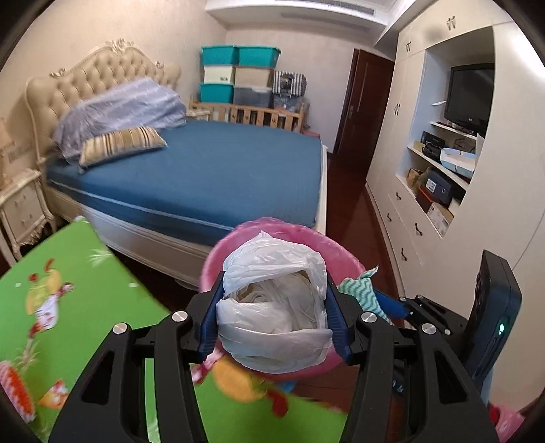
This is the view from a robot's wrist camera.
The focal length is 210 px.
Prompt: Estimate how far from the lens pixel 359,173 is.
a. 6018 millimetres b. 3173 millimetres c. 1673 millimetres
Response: b. 3173 millimetres

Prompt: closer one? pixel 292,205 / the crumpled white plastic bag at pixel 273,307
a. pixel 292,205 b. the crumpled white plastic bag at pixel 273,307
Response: b. the crumpled white plastic bag at pixel 273,307

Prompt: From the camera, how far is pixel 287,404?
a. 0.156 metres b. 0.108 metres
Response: a. 0.156 metres

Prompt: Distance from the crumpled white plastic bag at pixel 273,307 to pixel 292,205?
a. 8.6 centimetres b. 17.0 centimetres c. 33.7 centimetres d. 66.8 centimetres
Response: d. 66.8 centimetres

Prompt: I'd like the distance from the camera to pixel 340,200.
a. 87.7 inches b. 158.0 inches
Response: a. 87.7 inches

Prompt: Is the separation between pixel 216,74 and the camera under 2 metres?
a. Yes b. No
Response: b. No

